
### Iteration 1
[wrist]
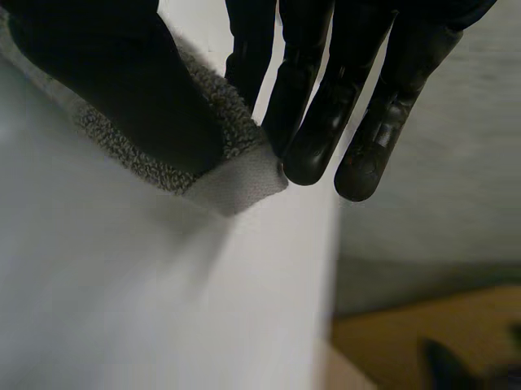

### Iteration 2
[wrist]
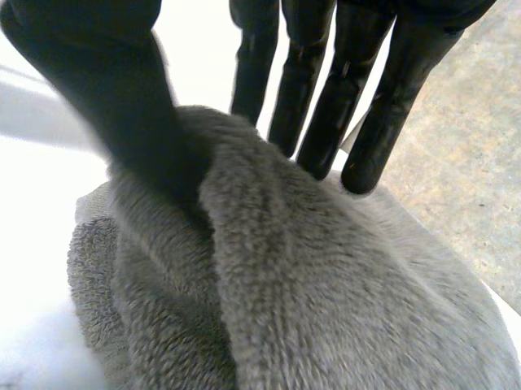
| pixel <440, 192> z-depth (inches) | 26 |
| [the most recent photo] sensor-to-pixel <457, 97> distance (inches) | 26 |
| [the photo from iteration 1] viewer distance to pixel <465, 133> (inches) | 24 |
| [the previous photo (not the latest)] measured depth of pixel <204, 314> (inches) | 11 |
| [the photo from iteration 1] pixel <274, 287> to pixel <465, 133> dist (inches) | 19 |
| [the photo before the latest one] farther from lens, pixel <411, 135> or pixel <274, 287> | pixel <411, 135> |
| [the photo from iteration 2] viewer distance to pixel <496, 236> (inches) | 22 |
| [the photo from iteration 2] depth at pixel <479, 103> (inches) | 25 |
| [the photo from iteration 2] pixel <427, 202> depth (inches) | 26 |
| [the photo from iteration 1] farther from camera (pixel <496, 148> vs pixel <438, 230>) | pixel <438, 230> |
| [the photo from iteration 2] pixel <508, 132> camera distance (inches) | 23 |
